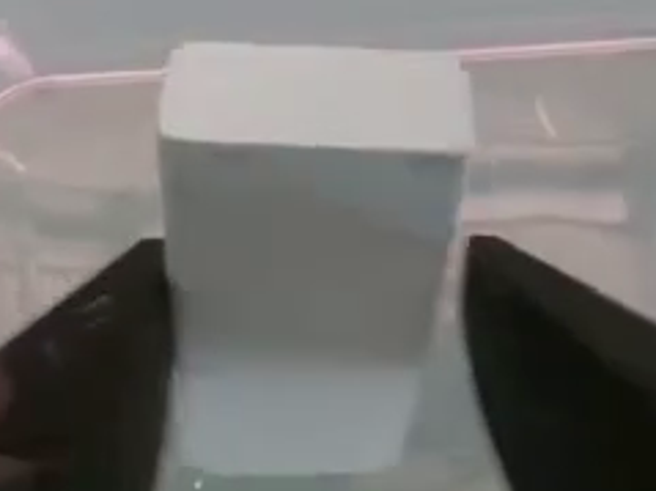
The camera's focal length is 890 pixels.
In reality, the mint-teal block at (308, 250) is 3.1 centimeters wide.
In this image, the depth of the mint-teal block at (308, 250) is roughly 9.7 centimeters.
